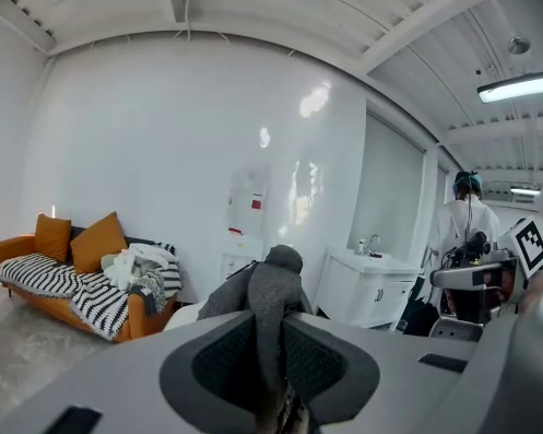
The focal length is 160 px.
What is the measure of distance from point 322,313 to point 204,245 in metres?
1.424

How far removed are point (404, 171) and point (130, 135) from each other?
3181 millimetres

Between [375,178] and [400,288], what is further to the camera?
[375,178]

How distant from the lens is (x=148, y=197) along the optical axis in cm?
114.4

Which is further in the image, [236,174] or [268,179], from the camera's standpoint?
[268,179]

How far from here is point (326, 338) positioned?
67mm

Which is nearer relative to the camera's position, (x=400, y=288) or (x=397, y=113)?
(x=400, y=288)

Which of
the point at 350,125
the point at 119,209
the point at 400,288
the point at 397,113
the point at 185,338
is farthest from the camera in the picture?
the point at 397,113

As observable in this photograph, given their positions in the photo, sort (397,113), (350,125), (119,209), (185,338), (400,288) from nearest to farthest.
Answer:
(185,338) < (119,209) < (400,288) < (350,125) < (397,113)

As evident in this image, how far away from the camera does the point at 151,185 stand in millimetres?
1145

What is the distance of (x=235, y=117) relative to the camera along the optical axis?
1.271 m

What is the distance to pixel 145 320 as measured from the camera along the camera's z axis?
632mm

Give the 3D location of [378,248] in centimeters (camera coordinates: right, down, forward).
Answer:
(138.3, 38.6, 191.8)

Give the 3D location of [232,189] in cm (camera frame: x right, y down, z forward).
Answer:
(-26.7, -19.0, 110.9)

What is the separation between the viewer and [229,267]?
106.2 cm

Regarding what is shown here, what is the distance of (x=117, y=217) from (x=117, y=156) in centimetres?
51.5

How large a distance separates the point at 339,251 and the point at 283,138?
1157 mm

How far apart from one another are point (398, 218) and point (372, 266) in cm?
130.1

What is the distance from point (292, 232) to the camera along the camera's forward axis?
148.0 centimetres

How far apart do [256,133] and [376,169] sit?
147.1 centimetres

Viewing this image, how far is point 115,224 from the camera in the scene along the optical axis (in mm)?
1019

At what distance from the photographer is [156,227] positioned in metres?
1.180

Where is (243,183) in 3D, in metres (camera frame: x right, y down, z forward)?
(-0.188, -0.229, 1.092)
